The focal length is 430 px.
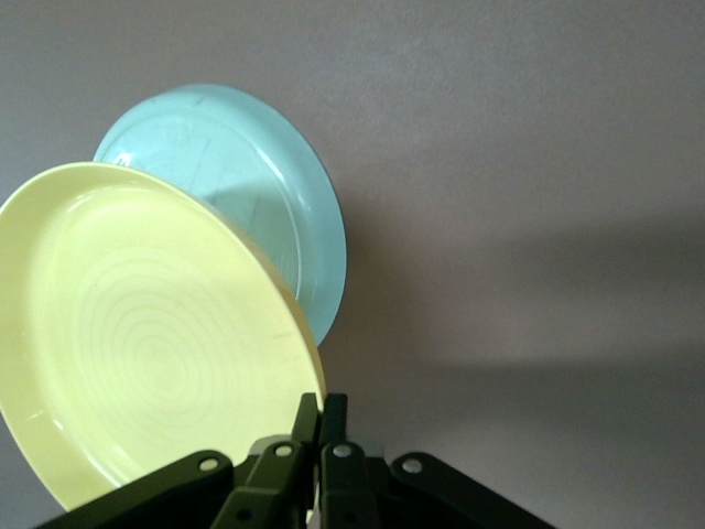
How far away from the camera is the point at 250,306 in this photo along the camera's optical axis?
167mm

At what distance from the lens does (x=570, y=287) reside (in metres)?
0.190

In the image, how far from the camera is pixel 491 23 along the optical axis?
0.587ft

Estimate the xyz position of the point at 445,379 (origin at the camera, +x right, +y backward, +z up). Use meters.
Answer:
(0.047, -0.222, -0.059)

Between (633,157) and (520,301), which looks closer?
(633,157)

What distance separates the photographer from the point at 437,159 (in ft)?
0.655

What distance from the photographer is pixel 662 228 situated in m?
0.172

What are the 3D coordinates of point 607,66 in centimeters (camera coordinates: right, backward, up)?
(10.0, -16.7, 7.9)

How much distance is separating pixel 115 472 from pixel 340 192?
184mm

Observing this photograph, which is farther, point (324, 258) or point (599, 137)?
point (324, 258)

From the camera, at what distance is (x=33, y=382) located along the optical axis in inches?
8.45

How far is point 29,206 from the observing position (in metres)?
0.175

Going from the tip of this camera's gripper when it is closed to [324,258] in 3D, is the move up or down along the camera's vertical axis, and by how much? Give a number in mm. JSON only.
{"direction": "up", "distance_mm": 64}

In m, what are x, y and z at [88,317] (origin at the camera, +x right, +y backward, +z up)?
(-0.127, -0.201, -0.025)

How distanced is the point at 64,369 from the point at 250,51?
0.190 m

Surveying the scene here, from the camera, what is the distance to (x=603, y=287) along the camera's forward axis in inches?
7.28

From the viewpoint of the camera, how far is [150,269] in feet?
0.591

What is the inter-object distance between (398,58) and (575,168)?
9.3 centimetres

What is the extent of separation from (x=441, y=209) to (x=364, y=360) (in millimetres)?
94

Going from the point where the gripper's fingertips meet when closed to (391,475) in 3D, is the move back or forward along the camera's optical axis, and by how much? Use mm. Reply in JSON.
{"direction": "back", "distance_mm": 54}

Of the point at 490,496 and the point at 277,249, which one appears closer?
the point at 490,496

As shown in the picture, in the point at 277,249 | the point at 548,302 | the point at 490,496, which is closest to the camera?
the point at 490,496

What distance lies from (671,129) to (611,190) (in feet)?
0.096

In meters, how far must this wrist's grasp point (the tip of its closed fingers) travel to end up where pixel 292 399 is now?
0.017

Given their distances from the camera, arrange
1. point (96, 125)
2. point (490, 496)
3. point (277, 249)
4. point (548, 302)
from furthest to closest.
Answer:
point (96, 125)
point (277, 249)
point (548, 302)
point (490, 496)

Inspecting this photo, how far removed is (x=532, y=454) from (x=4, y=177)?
1.338 feet

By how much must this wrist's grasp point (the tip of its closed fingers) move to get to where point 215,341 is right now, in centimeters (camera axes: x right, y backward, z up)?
(-4.8, -1.5, 2.8)
